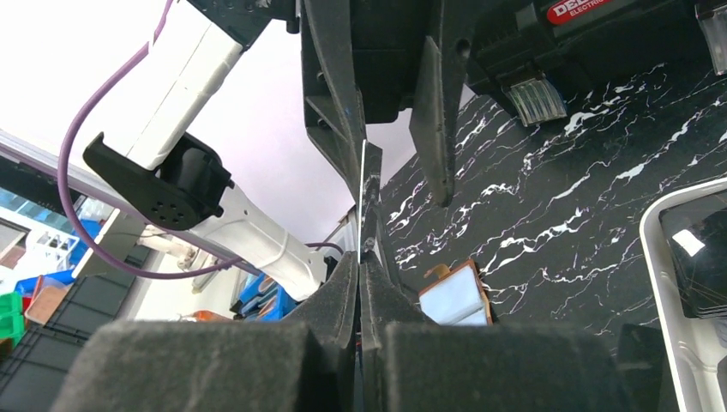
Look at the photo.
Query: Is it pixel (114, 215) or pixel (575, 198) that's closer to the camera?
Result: pixel (575, 198)
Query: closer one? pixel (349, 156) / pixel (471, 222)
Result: pixel (349, 156)
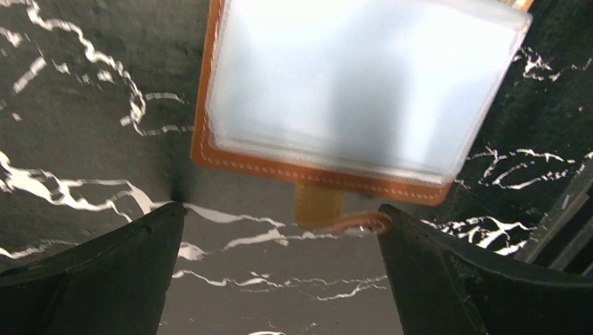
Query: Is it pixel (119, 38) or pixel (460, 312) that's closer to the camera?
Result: pixel (460, 312)
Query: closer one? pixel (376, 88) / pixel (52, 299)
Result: pixel (52, 299)
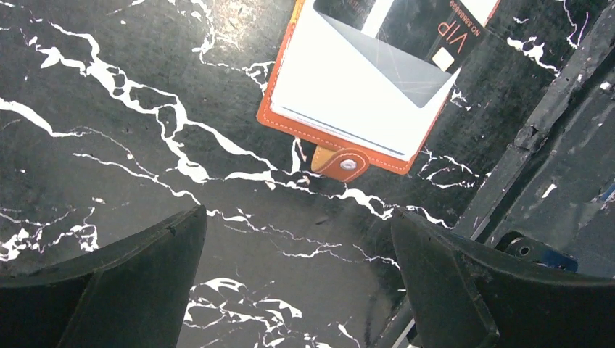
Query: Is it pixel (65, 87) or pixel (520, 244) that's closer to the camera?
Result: pixel (65, 87)
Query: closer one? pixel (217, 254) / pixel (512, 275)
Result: pixel (512, 275)
